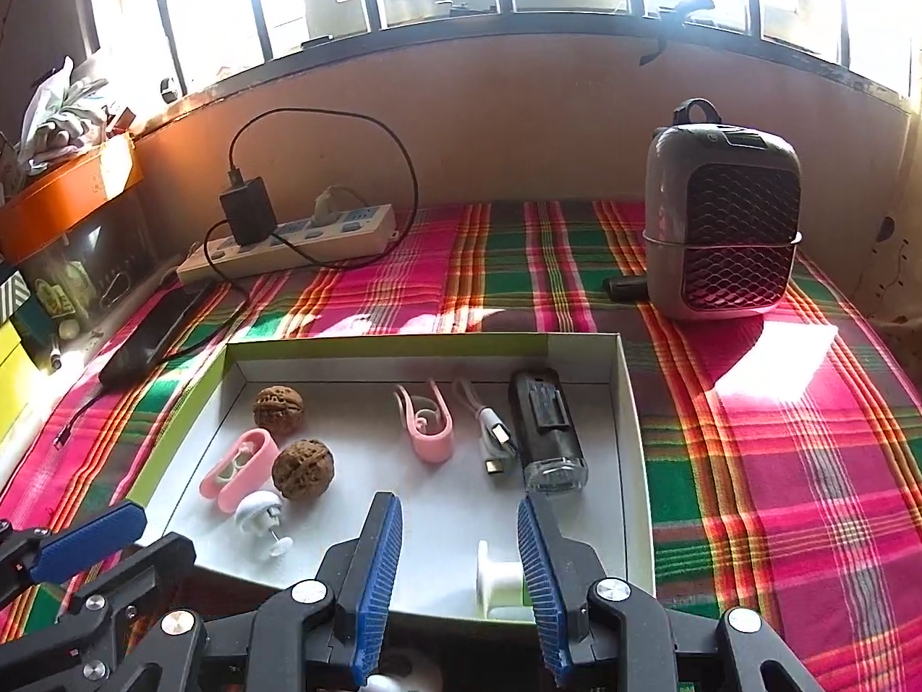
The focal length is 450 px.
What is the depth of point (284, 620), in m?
0.069
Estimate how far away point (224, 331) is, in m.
0.350
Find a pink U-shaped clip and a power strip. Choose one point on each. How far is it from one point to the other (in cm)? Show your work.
Pink U-shaped clip: at (428, 416), depth ≈ 22.7 cm
Power strip: at (356, 234), depth ≈ 39.2 cm
Offset in the image plane ≈ 18.0 cm
Depth offset = 39.2 - 22.7 = 16.5 cm
Straight-line distance = sqrt(offset in the image plane^2 + depth offset^2) = sqrt(18.0^2 + 16.5^2) = 24.4 cm
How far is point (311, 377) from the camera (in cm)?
27.1
